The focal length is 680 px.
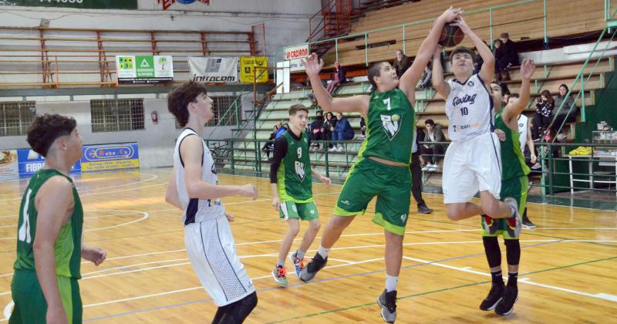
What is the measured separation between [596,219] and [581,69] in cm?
580

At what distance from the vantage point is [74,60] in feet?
77.1

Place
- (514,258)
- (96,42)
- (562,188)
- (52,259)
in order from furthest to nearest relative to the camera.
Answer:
(96,42)
(562,188)
(514,258)
(52,259)

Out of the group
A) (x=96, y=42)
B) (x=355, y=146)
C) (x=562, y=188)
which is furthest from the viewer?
(x=96, y=42)

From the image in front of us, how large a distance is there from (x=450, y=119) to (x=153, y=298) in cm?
313

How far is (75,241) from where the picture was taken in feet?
9.97

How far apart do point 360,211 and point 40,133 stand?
2848mm

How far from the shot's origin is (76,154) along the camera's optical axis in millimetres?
3105

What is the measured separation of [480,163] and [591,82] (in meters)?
10.3

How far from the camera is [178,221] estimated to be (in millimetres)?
11367

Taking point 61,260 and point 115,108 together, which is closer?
point 61,260

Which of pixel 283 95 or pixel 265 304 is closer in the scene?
pixel 265 304

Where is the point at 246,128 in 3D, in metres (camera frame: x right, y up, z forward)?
(-2.43, 1.31, 26.42)

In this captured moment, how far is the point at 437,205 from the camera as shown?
1202 centimetres

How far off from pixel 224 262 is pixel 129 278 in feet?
12.8

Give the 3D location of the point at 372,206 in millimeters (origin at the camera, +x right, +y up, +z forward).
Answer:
(1180, -812, 12375)

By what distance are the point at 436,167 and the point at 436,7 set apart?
8875 mm

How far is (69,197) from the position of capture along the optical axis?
2.89 meters

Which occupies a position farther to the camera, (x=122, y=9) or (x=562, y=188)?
(x=122, y=9)

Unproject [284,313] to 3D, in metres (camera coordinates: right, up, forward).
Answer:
(-0.19, -1.23, 5.50)

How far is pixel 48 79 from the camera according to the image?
75.1 ft

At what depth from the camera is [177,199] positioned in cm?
377

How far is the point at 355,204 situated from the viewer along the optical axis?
5.23 meters
